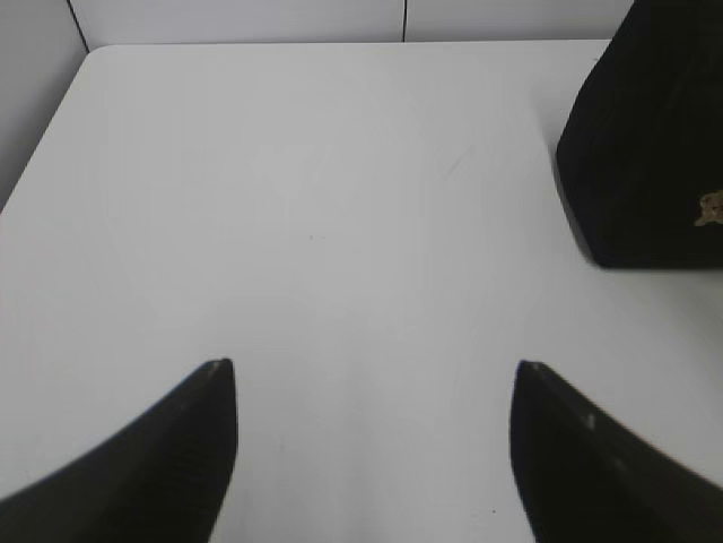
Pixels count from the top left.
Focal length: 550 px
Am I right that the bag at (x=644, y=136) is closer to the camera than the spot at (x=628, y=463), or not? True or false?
False

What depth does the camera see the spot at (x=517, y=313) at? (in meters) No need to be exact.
0.38 meters

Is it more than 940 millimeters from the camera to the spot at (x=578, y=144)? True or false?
False

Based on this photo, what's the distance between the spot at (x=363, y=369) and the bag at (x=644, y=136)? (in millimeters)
241 millimeters

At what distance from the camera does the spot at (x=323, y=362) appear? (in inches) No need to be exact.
14 inches

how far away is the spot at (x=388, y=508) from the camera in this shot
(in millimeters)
293 millimeters

